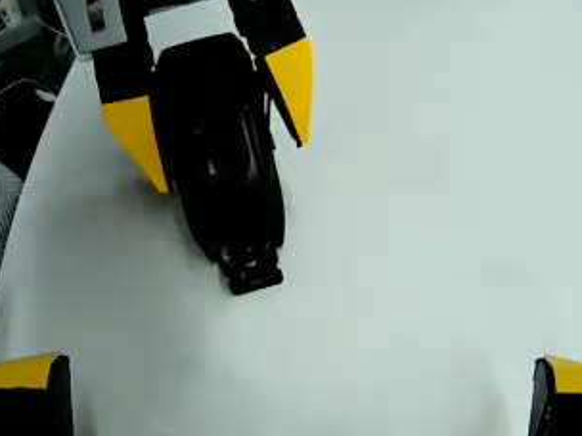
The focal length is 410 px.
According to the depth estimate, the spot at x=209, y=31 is 39.3 centimetres from the camera.
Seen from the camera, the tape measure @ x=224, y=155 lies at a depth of 15.1 centimetres.
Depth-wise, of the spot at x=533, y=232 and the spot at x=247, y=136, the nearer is the spot at x=247, y=136.
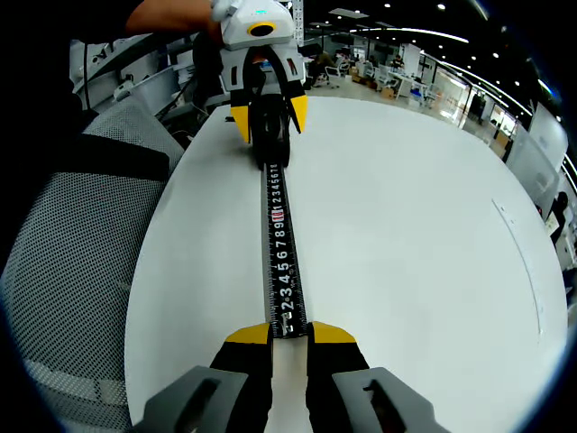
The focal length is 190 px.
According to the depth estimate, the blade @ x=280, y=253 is 15.0 centimetres from the camera.
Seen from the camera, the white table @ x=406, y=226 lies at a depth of 17.9 centimetres.
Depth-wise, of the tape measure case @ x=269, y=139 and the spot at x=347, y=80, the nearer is the tape measure case @ x=269, y=139.
